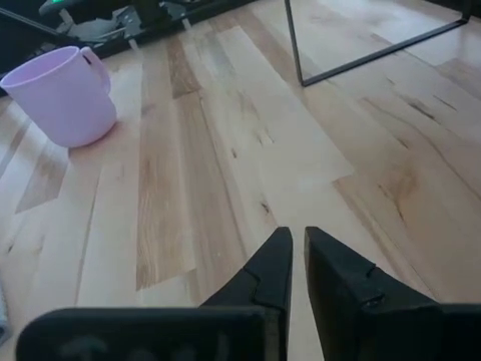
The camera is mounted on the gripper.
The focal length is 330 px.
Q1. How far should I advance the hand so its fingertips are level with the pink mug at (58,85)? No need to be exact. Tell me briefly.
A1. Approx. 25 cm.

Q2. alignment move for the pink mug at (58,85)? No need to be exact. Reply in plain English.
A2. Needs 22 cm to the left and 3 cm up to point at the pink mug at (58,85).

